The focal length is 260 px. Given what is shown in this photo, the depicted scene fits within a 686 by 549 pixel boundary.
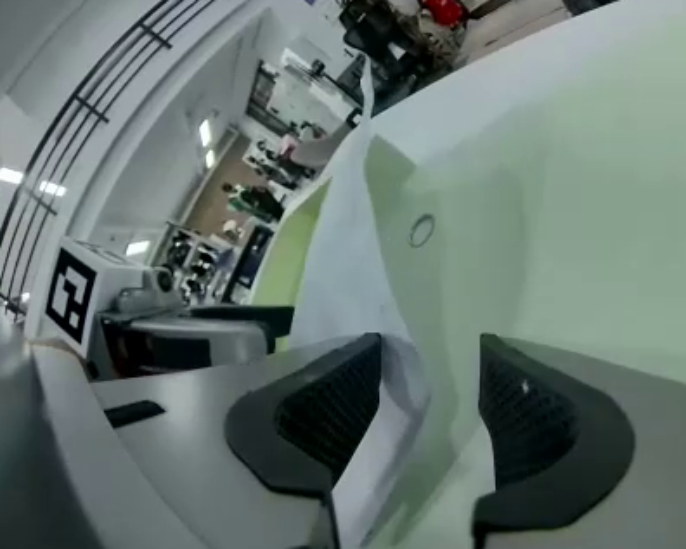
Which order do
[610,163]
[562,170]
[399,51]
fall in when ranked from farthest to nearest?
1. [399,51]
2. [562,170]
3. [610,163]

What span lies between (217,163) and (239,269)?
4408 mm

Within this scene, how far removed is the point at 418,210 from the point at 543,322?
0.137 meters

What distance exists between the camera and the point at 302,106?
13.754ft

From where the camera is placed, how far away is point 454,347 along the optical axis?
0.454 ft

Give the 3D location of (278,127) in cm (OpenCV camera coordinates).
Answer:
(-155.8, -303.0, 519.4)

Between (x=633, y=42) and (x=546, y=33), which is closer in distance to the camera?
(x=633, y=42)

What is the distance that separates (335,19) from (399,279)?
398.9 centimetres

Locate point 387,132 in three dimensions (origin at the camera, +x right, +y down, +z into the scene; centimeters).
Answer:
(5.9, -21.7, 36.1)

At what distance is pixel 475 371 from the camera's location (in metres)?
0.123

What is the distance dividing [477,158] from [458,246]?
0.076 metres

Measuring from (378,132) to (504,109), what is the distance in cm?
27.1

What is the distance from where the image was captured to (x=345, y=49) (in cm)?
290.5

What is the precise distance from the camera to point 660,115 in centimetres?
5.1

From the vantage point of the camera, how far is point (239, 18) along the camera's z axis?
2632 millimetres

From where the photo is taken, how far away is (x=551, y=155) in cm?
11.1

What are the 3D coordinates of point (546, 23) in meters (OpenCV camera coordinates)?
(1.367, -1.814, 0.927)

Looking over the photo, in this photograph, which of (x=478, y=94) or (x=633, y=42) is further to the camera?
(x=478, y=94)

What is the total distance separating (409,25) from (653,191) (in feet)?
9.651

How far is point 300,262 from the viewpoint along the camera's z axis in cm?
37.1

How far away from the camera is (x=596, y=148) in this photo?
0.281ft

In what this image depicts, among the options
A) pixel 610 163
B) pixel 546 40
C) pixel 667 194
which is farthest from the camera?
pixel 546 40

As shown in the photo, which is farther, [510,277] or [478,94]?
[478,94]
